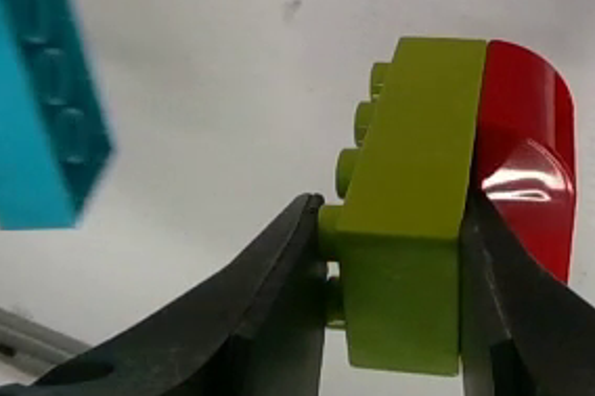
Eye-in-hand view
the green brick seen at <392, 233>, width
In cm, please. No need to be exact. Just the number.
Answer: 2
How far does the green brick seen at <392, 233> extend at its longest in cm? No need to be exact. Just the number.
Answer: 6
